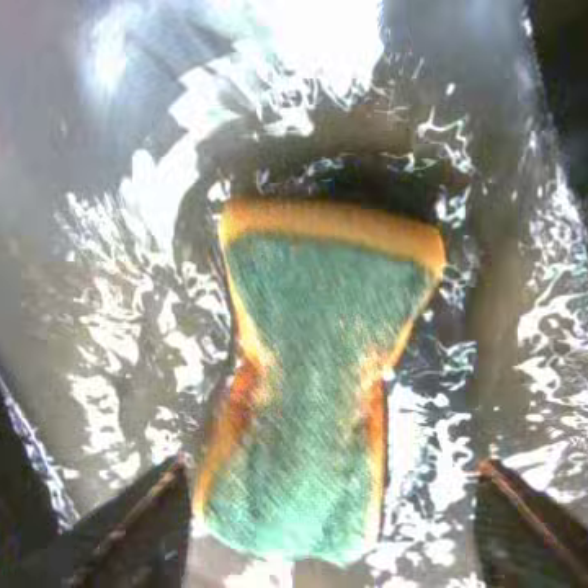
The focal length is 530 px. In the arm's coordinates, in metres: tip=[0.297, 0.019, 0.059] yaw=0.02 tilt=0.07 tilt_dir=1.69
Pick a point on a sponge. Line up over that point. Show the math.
Sponge: pixel (332, 263)
Going straight down, the gripper lands at: (331, 387)
Error right in the image ≈ 0.001 m
Error up in the image ≈ 0.030 m
Image right, in the arm's axes = (cos(yaw), sin(yaw)) = (cos(0.02), sin(0.02)) = (1.000, 0.020)
Image up, in the arm's axes = (-sin(yaw), cos(yaw)) = (-0.020, 1.000)
Move = error right × image right + error up × image up = 0.001 × (1.000, 0.020) + 0.030 × (-0.020, 1.000) = (0.000, 0.030) m
New position = tip + move = (0.297, 0.019) + (0.000, 0.030) = (0.297, 0.049) m
Distance to move = √(0.000² + 0.030²) = 0.030 m
Already lined up (within 0.02 m)? 0.030 ≥ 0.02, so no
